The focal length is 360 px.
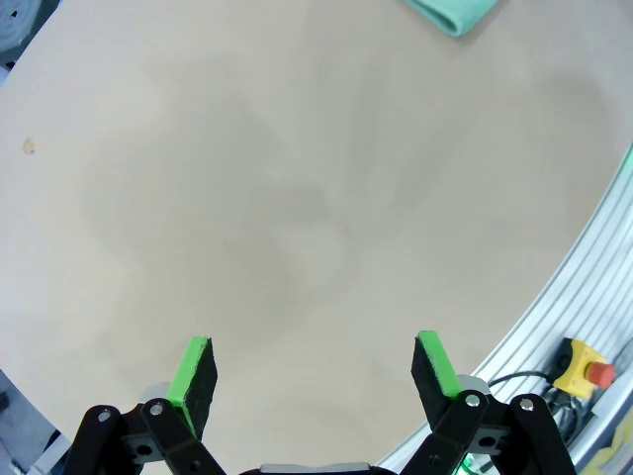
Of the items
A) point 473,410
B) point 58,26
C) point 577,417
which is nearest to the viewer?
point 473,410

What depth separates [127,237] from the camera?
29.4 centimetres

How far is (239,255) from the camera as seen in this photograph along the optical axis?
0.984ft

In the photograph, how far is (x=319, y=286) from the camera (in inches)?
12.03

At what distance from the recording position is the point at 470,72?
288 mm

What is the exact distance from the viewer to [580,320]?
46.8cm

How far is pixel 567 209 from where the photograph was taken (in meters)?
0.31

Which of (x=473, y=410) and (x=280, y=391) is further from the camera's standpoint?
(x=280, y=391)

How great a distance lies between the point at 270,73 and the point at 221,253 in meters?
0.16

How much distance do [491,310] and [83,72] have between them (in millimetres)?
463

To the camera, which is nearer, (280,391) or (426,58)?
(426,58)

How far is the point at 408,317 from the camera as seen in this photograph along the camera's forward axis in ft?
1.02

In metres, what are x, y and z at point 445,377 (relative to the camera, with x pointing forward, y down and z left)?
(0.105, 0.043, -0.042)

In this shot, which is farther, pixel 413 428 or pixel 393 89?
pixel 413 428

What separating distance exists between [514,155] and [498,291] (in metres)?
0.13

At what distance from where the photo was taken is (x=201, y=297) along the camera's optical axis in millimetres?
303

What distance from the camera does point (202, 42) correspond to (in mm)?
276

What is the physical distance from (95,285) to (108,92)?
0.602ft

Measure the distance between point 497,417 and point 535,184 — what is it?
288 millimetres

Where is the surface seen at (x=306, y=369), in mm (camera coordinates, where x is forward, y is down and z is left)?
(314, 115, 8)

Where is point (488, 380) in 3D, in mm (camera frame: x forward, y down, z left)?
(469, 205, -260)

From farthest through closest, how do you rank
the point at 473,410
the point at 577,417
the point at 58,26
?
the point at 577,417 → the point at 58,26 → the point at 473,410

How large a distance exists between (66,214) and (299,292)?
9.34 inches
